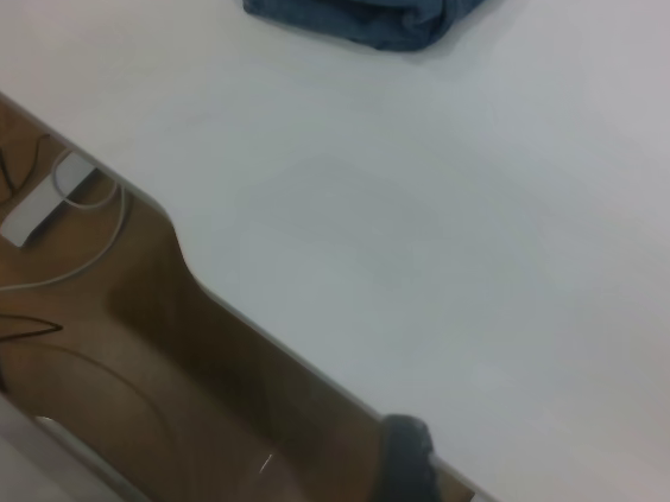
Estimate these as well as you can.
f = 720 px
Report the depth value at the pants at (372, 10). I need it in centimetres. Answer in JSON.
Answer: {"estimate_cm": 47.6}
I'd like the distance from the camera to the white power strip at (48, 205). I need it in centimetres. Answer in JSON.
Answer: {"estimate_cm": 167.1}
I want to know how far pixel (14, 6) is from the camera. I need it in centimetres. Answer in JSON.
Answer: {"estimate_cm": 50.5}
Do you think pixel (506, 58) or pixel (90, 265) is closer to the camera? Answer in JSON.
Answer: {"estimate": "pixel (506, 58)"}
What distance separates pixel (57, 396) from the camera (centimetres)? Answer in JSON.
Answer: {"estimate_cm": 151.4}
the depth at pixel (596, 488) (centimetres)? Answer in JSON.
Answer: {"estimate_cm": 36.8}
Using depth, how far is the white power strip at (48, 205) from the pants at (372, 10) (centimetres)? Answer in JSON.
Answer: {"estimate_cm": 137.9}
